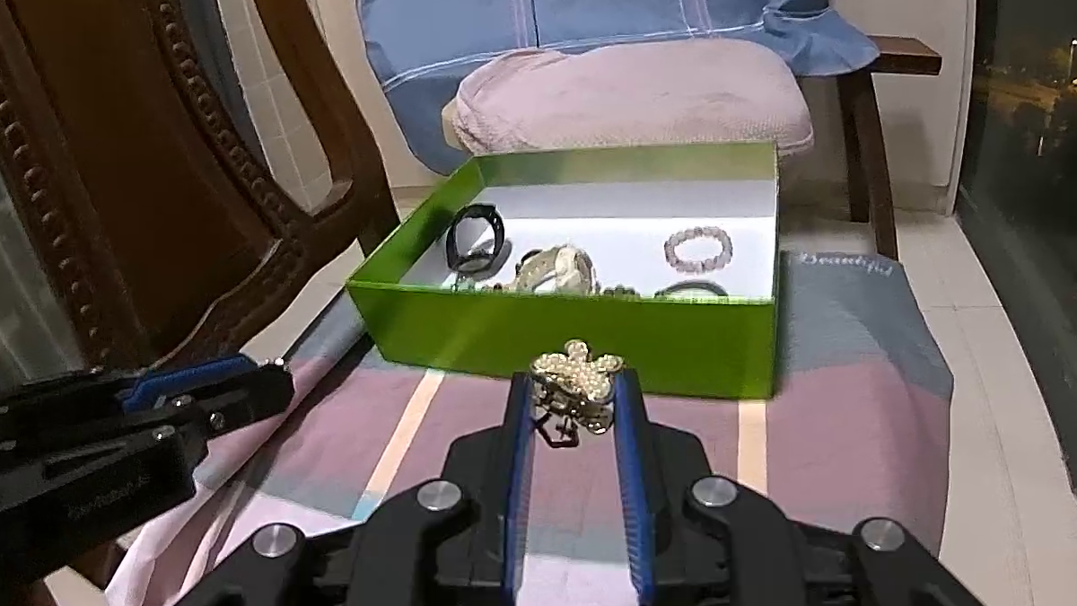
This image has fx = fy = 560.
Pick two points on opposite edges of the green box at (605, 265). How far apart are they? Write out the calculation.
Physical span ≈ 29.6 cm
Opposite edges: (367, 258), (777, 271)
Span in pixels = √((777 - 367)² + (271 - 258)²) = 410 px
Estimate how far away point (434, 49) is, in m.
1.005
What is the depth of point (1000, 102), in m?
0.869
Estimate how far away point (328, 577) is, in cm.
6.2
